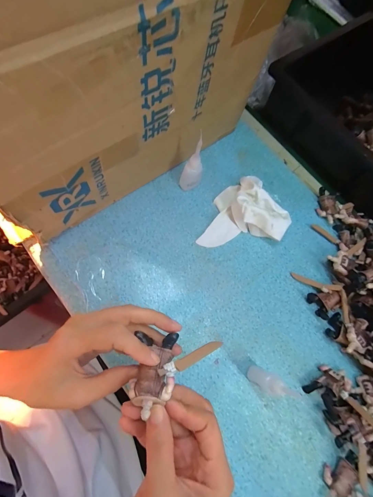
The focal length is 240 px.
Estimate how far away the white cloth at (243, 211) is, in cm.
36.7
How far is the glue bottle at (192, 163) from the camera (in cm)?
35.0
